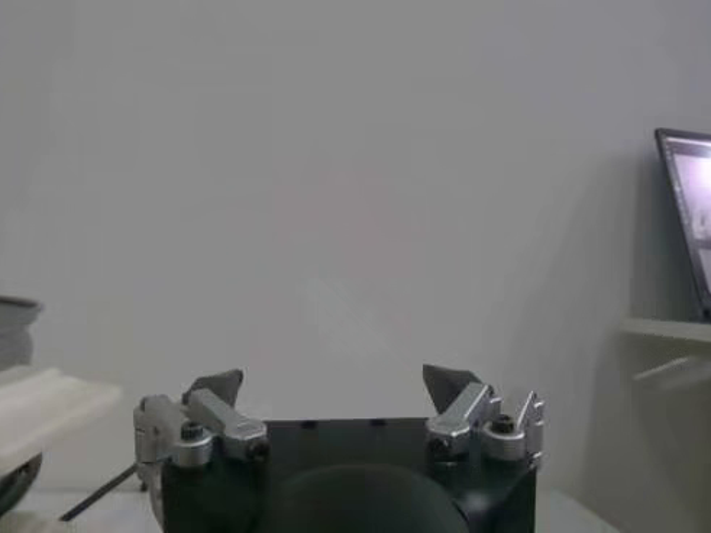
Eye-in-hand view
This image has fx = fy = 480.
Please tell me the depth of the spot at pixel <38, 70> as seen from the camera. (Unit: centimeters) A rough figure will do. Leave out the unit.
46

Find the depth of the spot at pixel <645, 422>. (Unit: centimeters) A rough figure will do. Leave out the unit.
65

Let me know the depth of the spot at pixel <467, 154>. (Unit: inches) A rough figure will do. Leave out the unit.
24

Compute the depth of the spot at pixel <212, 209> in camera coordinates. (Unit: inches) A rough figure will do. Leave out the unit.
20

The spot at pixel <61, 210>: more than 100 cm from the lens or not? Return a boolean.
false

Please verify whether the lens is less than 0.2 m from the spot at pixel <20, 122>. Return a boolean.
false

